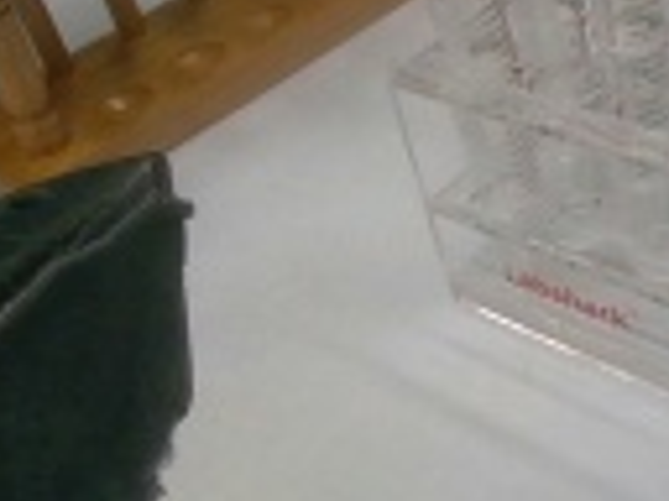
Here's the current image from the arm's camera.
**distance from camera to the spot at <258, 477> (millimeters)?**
Close to 278 mm.

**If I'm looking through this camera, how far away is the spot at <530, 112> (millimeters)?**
Around 230 mm.

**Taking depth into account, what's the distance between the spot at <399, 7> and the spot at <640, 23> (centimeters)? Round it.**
My estimate is 20 cm.

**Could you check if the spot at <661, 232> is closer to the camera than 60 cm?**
Yep.

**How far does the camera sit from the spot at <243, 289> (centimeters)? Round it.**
That's 33 cm.

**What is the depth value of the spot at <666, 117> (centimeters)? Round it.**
Roughly 22 cm.

